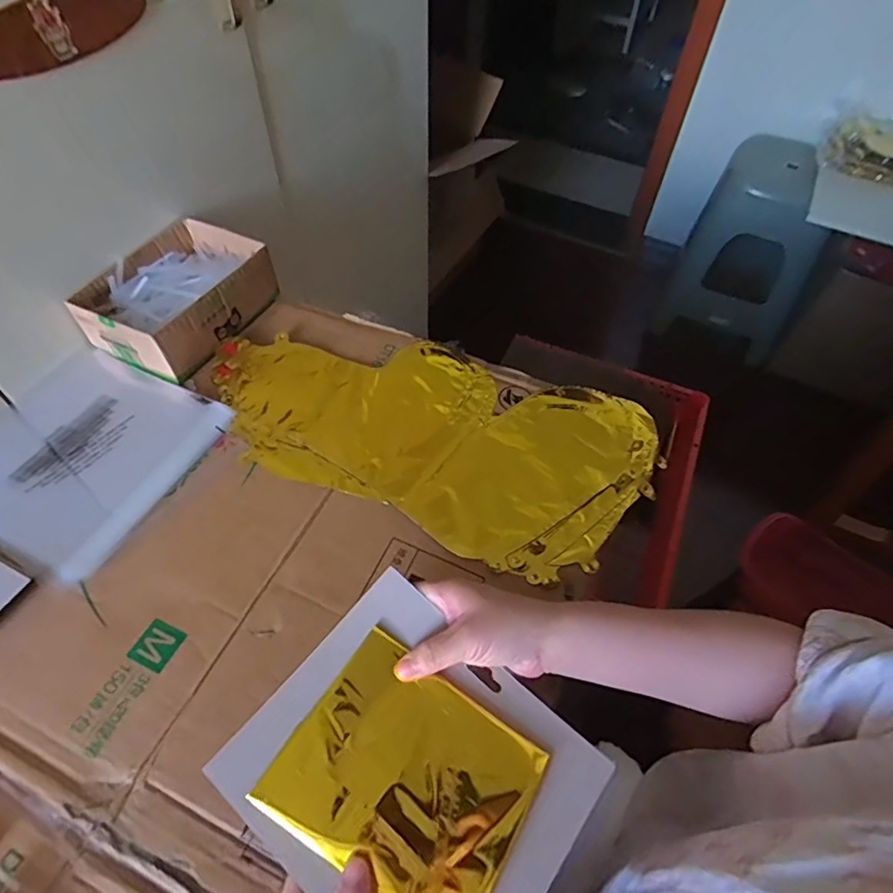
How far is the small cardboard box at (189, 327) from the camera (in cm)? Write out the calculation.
Edges: (113, 356), (260, 241)
Actual size ≈ 21.2 cm
Size in the image = √((260 - 113)² + (356 - 241)²) = 187 px
Focal length ≈ 540 px
Distance from the camera = focal length × actual size / size in the image = 540 × 21.2 / 187 = 61.2 cm
